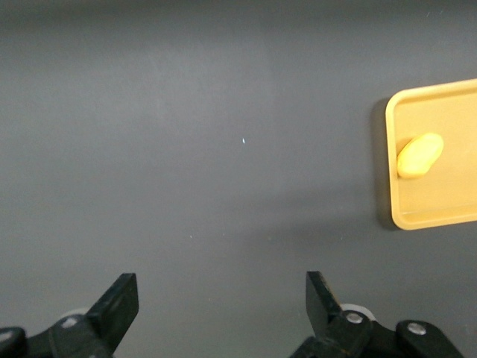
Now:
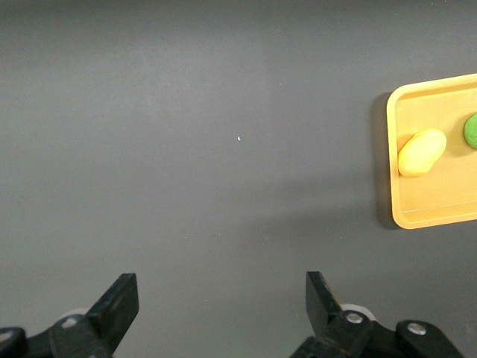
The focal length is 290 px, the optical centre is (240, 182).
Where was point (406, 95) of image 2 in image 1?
[404, 100]
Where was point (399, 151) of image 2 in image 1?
[398, 154]
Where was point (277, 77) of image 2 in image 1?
[281, 82]
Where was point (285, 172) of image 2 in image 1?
[288, 174]
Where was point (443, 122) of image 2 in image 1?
[441, 126]
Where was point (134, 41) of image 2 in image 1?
[145, 47]
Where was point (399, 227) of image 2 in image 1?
[398, 228]
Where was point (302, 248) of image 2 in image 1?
[305, 248]
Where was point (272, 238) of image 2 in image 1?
[275, 238]
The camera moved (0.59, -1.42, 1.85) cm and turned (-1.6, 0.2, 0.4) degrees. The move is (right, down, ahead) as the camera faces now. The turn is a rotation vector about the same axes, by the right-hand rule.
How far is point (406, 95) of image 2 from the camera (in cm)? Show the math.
Match in image 1: (404, 100)
Lens distortion: small
With the camera's turn undone = (404, 100) rotated by (1.6, -0.2, -0.4) degrees = (403, 90)
Parallax in y = 90 − 95 = -5 px, too small to triangulate
Depth by eye ≈ 49.9 cm
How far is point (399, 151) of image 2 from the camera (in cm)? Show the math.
Match in image 1: (398, 154)
Lens distortion: small
With the camera's turn undone = (398, 154) rotated by (1.6, -0.2, -0.4) degrees = (397, 145)
Parallax in y = 145 − 151 = -6 px, too small to triangulate
Depth by eye ≈ 53.2 cm
